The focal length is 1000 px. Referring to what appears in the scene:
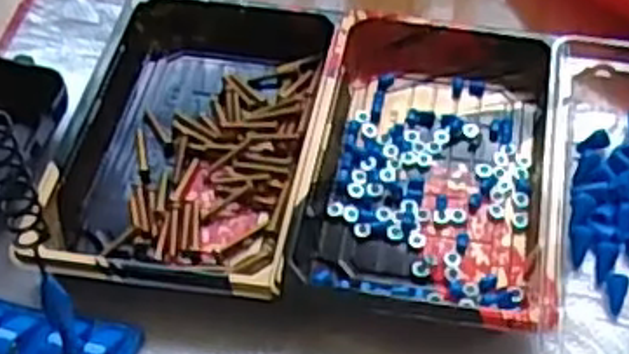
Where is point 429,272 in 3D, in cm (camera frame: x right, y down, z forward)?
(4.8, 4.0, 41.9)

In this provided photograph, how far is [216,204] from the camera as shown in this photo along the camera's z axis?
0.449 meters

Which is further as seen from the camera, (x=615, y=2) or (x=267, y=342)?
(x=615, y=2)

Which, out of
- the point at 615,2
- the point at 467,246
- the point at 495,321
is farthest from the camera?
the point at 615,2

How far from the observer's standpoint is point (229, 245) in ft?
1.436

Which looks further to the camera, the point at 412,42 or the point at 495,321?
the point at 412,42

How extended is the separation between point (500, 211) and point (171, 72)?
17.9 centimetres

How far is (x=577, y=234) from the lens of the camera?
42.7 cm

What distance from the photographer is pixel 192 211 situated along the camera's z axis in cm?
44.7

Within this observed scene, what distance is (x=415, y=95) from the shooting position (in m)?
0.482

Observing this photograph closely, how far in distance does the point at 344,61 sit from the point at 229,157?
0.228ft

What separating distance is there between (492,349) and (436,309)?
0.028 meters

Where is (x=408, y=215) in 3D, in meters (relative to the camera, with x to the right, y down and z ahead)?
(0.041, 0.017, 0.436)

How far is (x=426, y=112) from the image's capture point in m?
0.473

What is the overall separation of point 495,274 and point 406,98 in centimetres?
10.6

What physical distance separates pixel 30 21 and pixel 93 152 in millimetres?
106

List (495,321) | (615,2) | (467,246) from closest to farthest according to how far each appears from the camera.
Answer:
1. (495,321)
2. (467,246)
3. (615,2)

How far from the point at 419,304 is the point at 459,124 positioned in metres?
0.100

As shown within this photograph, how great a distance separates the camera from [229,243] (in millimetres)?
438

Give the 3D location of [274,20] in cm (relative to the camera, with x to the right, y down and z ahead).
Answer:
(-2.0, -7.8, 50.1)

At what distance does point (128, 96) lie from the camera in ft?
1.609

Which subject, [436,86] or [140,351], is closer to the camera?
[140,351]

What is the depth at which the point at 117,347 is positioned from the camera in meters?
0.400
